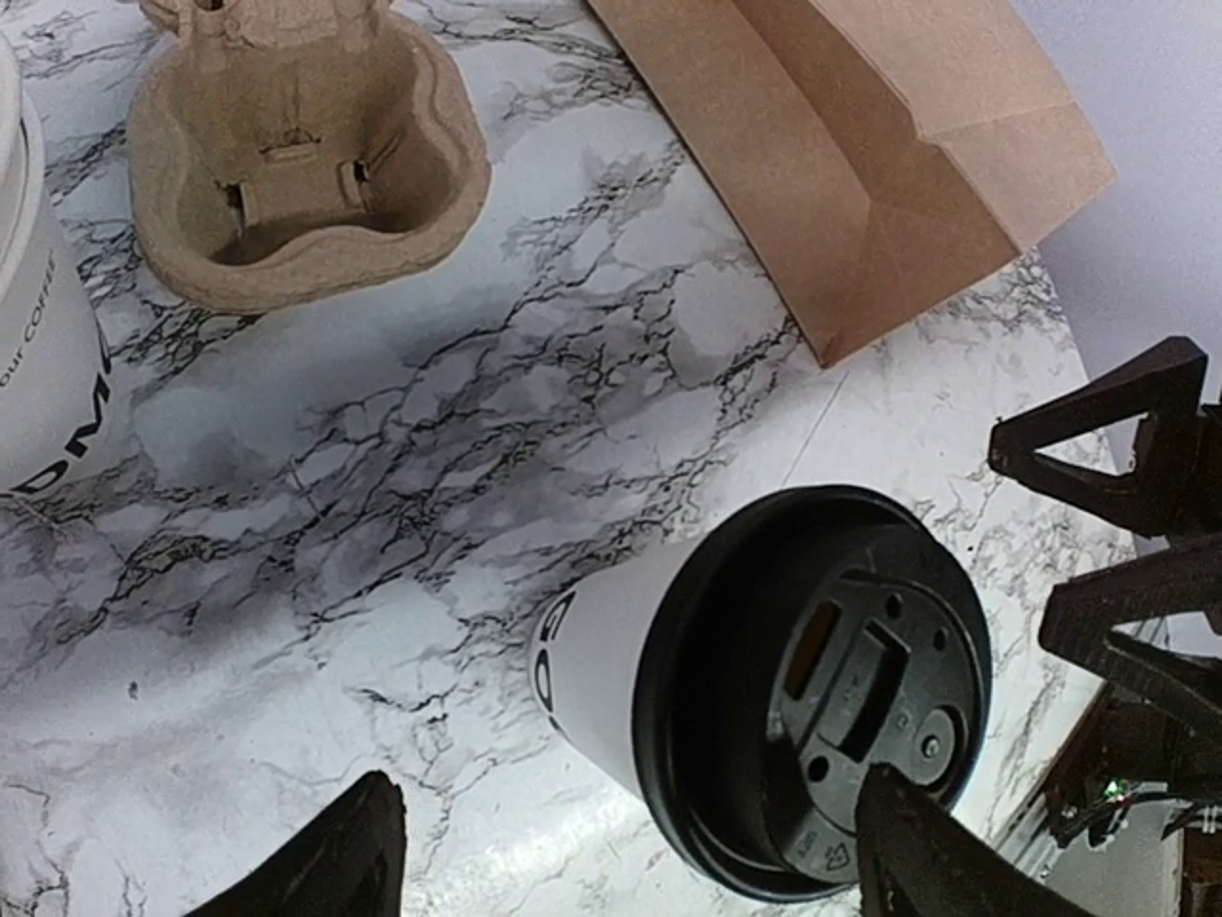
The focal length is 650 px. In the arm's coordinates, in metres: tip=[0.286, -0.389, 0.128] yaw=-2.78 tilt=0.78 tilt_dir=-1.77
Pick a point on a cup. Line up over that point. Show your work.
Cup: pixel (736, 669)
Where the gripper would land: (462, 705)
Offset right in the image ~ 0.019 m
Offset up in the image ~ 0.022 m
Image right, in the arm's axes = (cos(yaw), sin(yaw)) = (cos(-2.78), sin(-2.78)) = (-0.935, -0.354)
Image up, in the arm's axes = (-sin(yaw), cos(yaw)) = (0.354, -0.935)
Move = offset right * image right + offset up * image up = 0.019 * (-0.935, -0.354) + 0.022 * (0.354, -0.935) = (-0.010, -0.027) m
Goal = tip + move = (0.286, -0.389) + (-0.010, -0.027) = (0.276, -0.416) m
Length of the move = sqrt((-0.010)**2 + (-0.027)**2) = 0.029 m
Already lined up (within 0.02 m)? 0.029 >= 0.02, so no
